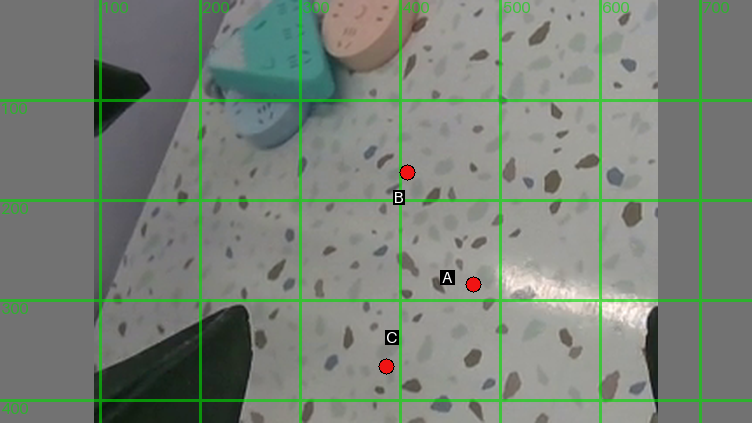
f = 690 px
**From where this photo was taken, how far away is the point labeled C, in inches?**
Approximately 21.6 inches

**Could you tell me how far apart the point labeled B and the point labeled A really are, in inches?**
Approximately 5.2 inches

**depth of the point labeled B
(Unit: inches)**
Approximately 24.0 inches

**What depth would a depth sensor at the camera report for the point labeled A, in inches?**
Approximately 20.6 inches

